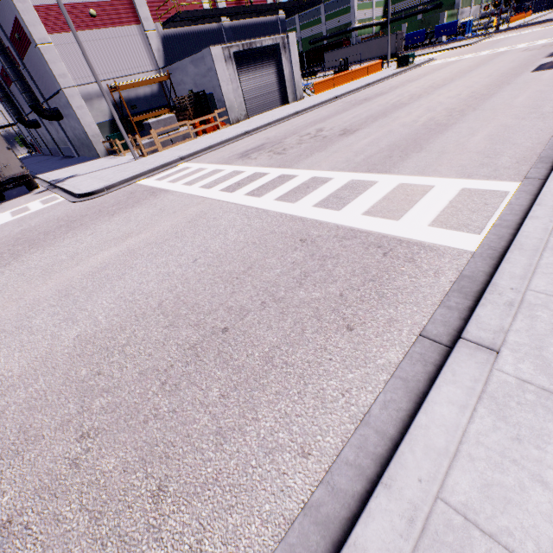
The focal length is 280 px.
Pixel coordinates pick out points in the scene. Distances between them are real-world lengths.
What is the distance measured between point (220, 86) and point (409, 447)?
949 inches

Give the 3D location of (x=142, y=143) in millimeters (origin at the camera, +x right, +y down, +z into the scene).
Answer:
(-8732, -8619, 17969)

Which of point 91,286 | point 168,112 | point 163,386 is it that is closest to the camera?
point 163,386

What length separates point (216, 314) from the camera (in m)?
4.47

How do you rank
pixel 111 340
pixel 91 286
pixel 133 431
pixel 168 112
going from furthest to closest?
pixel 168 112, pixel 91 286, pixel 111 340, pixel 133 431

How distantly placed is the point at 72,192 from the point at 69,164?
14.1m

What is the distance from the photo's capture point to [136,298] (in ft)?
17.6

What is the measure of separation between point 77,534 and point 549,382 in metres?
4.39

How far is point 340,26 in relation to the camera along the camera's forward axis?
213 ft

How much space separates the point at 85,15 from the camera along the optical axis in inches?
787

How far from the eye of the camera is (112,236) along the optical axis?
840cm

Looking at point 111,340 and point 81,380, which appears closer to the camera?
point 81,380

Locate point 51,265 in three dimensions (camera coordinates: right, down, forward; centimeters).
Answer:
(-618, -30, 759)

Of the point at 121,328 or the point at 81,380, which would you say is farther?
the point at 121,328

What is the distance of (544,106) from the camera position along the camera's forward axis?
9461 mm

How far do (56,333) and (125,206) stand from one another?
23.5 ft

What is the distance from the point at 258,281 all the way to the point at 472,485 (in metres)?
3.72

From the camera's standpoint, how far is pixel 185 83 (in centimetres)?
2300

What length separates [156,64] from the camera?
23.9m

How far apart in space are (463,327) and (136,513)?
12.7ft

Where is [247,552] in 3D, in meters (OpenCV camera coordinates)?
(-0.22, 2.15, 2.15)

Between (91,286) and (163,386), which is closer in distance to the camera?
(163,386)

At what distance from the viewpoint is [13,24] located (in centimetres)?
2031
